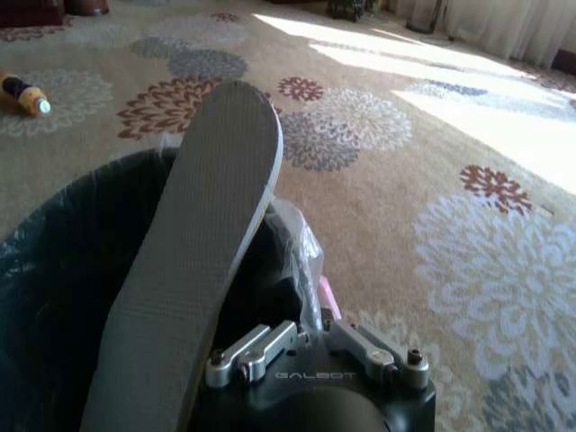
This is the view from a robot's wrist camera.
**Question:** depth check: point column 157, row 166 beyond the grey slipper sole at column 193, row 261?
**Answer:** yes

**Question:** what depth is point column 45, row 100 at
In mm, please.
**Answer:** ~933 millimeters

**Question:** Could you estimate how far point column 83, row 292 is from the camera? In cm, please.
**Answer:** ~21.8 centimeters

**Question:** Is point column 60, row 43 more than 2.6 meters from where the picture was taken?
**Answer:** no

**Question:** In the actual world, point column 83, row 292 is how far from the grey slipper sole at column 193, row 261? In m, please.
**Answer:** ~0.107 meters

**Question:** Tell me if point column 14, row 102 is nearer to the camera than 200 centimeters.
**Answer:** yes

